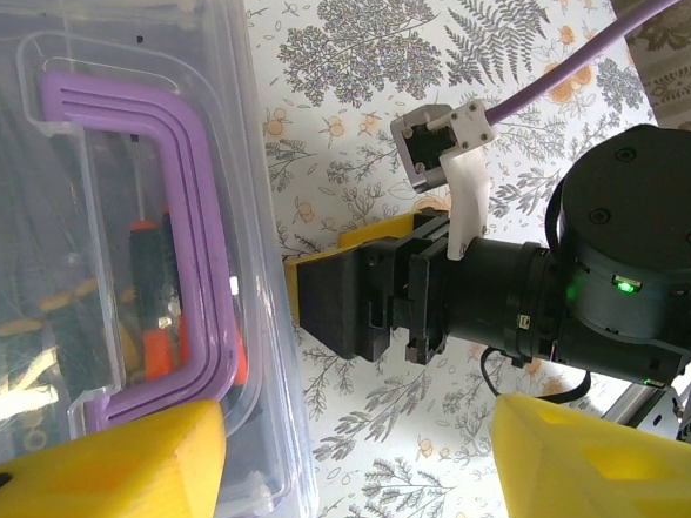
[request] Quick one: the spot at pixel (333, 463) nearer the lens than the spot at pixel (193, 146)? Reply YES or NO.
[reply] NO.
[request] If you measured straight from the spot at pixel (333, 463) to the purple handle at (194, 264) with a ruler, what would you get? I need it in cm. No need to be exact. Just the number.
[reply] 21
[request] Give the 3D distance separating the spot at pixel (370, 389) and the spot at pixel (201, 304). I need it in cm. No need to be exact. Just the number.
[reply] 20
